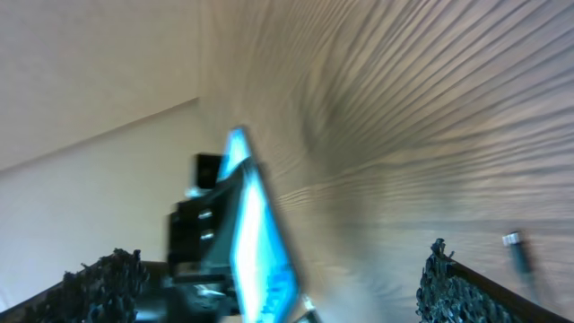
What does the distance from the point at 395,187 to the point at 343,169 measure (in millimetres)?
80

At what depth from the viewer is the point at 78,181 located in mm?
822

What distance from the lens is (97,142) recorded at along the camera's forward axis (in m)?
0.84

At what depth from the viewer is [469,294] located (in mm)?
73

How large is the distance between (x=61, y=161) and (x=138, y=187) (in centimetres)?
21.4

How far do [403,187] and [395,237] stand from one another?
0.274 ft

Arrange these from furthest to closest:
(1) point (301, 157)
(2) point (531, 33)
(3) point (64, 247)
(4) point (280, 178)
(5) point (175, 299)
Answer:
(3) point (64, 247) → (4) point (280, 178) → (1) point (301, 157) → (5) point (175, 299) → (2) point (531, 33)

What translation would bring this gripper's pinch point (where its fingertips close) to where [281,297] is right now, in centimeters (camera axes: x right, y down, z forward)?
(-0.1, 3.1, 4.5)

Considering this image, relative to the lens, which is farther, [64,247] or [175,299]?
[64,247]

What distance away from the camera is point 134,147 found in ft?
2.86

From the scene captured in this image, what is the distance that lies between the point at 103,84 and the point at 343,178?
53.7 cm

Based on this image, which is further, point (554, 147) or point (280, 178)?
point (280, 178)

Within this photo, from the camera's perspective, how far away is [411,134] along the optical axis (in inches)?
9.52

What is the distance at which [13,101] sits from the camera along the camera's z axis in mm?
517

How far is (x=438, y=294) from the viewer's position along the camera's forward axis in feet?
0.29

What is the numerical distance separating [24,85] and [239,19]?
1.298ft

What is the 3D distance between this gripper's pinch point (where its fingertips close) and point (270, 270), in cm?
6.3

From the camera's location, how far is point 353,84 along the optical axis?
10.73 inches

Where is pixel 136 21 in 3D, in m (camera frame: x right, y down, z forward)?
(-0.246, -0.232, 0.481)

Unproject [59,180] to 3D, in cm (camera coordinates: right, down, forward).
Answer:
(-62.9, 5.7, 80.7)

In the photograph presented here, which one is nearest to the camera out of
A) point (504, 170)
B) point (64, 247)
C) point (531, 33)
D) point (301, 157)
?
point (531, 33)

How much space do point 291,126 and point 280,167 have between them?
0.486 ft

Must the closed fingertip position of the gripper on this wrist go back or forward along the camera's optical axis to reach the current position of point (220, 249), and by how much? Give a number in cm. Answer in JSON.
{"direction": "forward", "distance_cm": 11.9}

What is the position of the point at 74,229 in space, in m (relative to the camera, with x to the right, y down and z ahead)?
(-0.589, 0.194, 0.810)

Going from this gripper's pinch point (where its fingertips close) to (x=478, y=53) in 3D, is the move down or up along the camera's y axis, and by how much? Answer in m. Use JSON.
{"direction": "up", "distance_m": 0.098}

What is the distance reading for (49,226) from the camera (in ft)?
2.60
